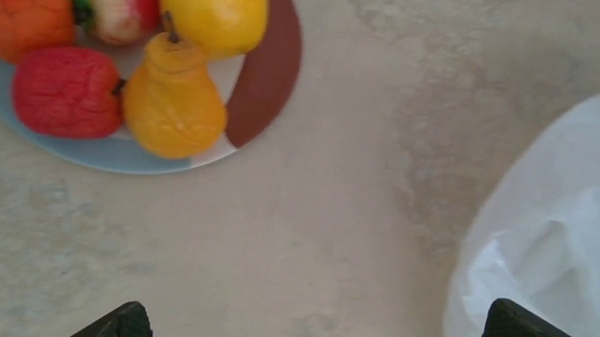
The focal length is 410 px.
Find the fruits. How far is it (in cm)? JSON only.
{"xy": [170, 99], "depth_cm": 24.6}
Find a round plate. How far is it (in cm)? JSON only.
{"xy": [269, 68], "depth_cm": 34.3}
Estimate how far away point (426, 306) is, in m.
0.33
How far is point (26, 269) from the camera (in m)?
0.26
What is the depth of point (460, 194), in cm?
37.1
